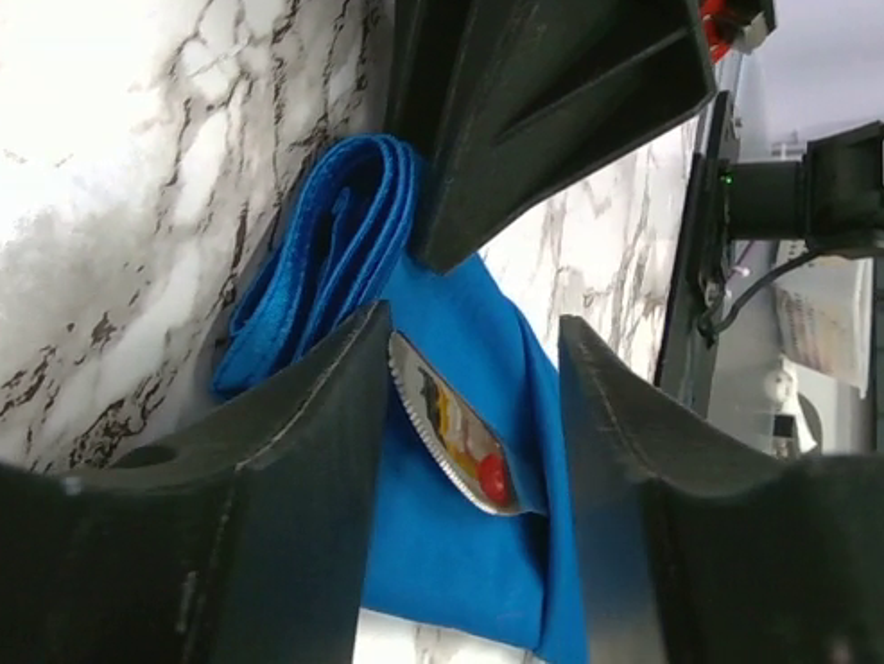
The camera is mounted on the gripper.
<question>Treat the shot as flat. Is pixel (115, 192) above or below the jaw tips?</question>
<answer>Pixel (115, 192) appears above the jaw tips in the shot.</answer>
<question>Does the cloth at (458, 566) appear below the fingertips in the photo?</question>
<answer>Yes.</answer>
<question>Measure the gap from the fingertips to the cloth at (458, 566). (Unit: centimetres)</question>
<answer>It's 8.1 cm.</answer>
